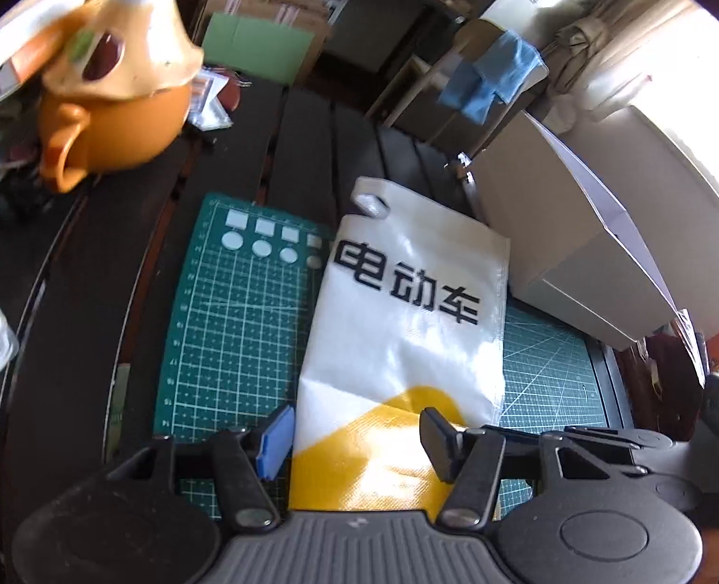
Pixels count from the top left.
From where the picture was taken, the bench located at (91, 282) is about 15 cm away.
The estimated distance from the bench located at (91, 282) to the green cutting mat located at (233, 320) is 8 cm.
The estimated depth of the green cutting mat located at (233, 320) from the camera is 18 cm.
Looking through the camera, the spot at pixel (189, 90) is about 18 cm away.
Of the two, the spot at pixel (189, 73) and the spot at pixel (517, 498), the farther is the spot at pixel (517, 498).
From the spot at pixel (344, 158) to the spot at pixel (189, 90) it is 17 cm.
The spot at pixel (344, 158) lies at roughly 32 cm from the camera.
